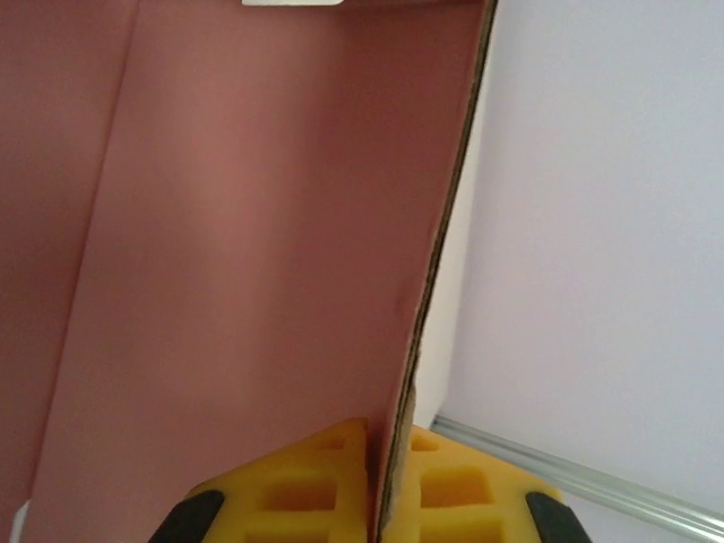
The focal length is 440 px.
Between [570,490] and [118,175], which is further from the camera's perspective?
[570,490]

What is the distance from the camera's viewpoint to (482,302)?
2.226 feet

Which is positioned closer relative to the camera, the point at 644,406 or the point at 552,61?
the point at 552,61

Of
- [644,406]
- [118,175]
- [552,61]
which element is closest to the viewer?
[118,175]

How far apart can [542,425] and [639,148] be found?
17.27 inches

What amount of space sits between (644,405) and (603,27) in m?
0.493

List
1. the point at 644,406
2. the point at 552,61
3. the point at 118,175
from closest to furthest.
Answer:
the point at 118,175 < the point at 552,61 < the point at 644,406

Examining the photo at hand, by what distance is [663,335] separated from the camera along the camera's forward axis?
0.569 m

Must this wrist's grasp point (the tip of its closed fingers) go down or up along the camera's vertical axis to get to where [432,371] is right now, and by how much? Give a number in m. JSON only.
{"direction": "down", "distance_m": 0.111}

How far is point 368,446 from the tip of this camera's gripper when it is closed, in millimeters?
16

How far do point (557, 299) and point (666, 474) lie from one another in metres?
0.304

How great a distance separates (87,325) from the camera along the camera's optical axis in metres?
0.159

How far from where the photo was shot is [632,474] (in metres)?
0.658

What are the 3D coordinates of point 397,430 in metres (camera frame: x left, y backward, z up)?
(-0.005, -0.071, -0.026)

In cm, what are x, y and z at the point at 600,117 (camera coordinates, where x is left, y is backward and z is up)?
(-27.9, -51.7, 18.1)

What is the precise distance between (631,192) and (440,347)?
321 millimetres

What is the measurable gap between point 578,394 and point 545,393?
47 mm

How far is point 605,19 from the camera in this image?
48.1 cm

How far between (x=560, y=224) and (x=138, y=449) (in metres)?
0.560

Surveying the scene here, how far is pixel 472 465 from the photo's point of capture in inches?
2.79

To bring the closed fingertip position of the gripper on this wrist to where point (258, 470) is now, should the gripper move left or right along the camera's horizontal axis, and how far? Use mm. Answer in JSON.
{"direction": "left", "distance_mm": 18}

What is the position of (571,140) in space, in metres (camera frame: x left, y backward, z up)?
(-0.256, -0.540, 0.160)

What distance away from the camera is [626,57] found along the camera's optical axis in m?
0.485

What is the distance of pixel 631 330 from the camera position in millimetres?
587

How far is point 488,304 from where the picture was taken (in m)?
0.676

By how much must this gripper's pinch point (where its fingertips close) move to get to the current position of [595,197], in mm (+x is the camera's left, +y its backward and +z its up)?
(-289, -457, 127)

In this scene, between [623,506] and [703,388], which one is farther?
[623,506]
